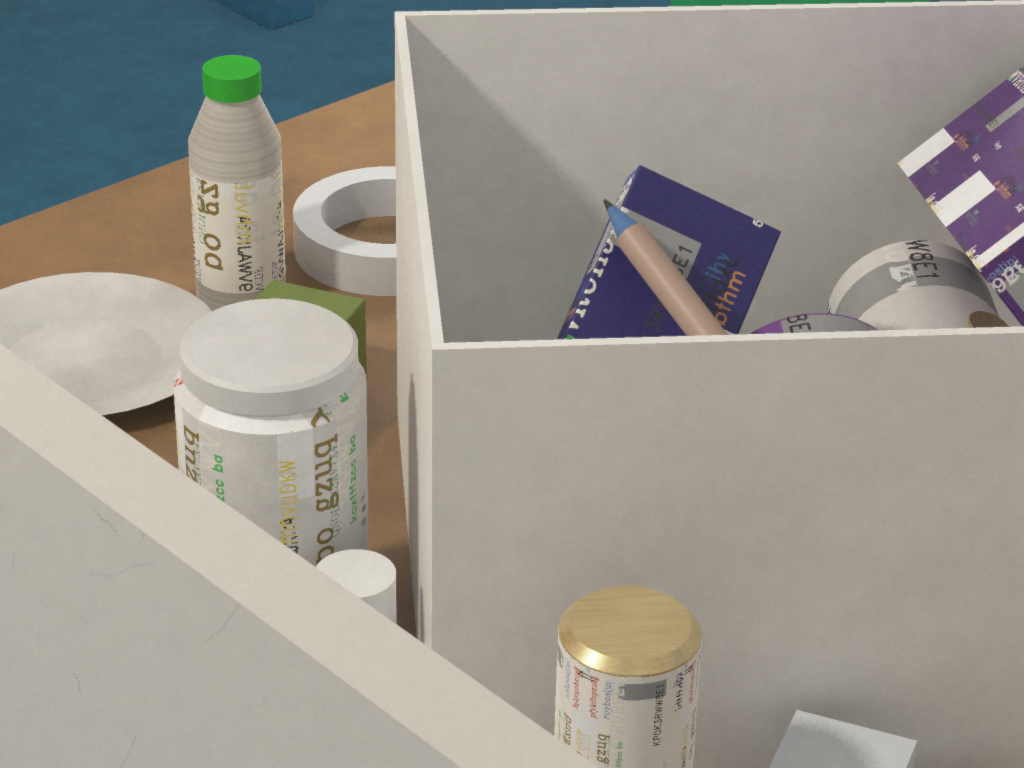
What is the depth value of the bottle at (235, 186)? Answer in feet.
4.5 feet.
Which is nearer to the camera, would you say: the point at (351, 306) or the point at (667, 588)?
The point at (667, 588).
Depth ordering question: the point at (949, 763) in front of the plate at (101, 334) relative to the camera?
Yep.
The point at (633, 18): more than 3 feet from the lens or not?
Yep.
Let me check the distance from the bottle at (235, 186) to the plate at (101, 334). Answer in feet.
0.4 feet.
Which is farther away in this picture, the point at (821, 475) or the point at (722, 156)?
The point at (722, 156).
